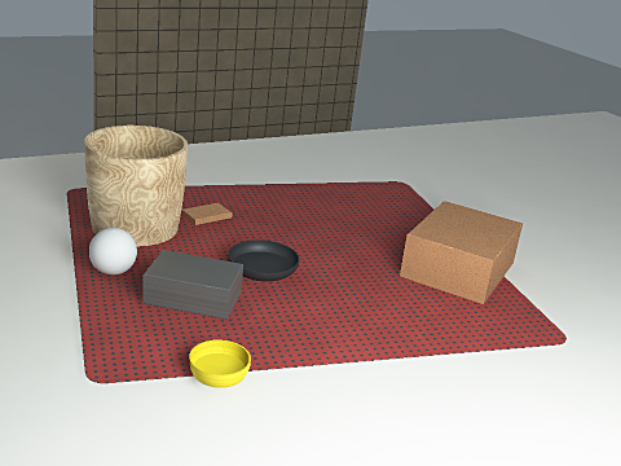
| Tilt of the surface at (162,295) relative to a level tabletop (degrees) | 90 |
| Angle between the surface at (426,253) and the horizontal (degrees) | 90 |
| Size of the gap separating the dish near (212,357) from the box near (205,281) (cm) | 6 |
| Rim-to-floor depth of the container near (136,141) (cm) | 10 |
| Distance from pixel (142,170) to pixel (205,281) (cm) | 16 |
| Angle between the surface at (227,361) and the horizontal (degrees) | 1 |
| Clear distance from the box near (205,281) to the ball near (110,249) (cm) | 3 |
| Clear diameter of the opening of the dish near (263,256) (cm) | 8 |
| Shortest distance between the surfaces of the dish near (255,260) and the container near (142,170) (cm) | 8 |
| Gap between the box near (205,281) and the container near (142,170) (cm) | 7 |
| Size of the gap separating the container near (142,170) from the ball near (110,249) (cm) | 4 |
